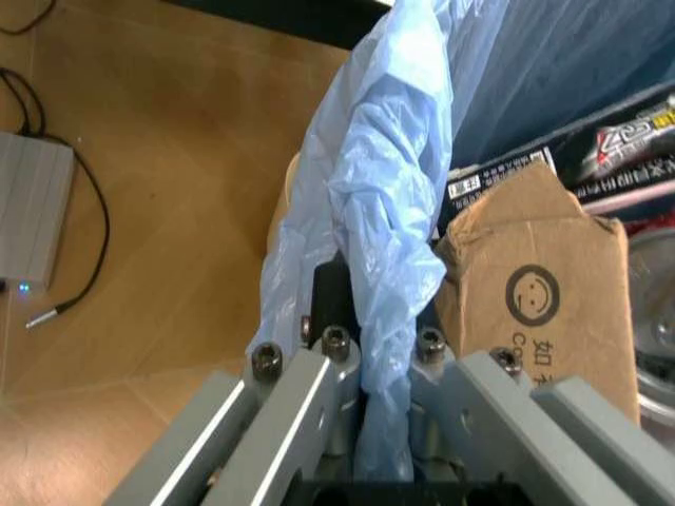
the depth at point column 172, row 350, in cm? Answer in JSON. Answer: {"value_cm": 80.9}
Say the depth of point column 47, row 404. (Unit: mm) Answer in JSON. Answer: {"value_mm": 679}
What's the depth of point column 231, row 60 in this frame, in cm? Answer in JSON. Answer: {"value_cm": 114.1}
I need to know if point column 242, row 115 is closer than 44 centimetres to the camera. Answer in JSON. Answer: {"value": false}
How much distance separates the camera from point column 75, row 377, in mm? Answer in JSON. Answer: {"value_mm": 711}
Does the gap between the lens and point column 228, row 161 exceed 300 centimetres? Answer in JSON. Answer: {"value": false}
